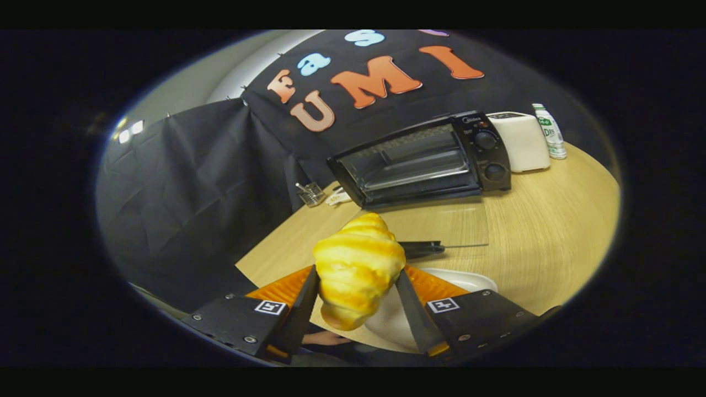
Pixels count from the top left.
what is distance of the point at (x=273, y=172) to the camera
Roughly 1054 mm

How far would I have to move to get from the point at (x=293, y=151) to the point at (x=219, y=328) in a straight line?
Roughly 1152 mm

Find the distance between the point at (x=284, y=191) and the camera.
Roughly 1124 mm

Judging by depth only, is the point at (x=219, y=328) nearer to the viewer than the point at (x=241, y=170)?
Yes

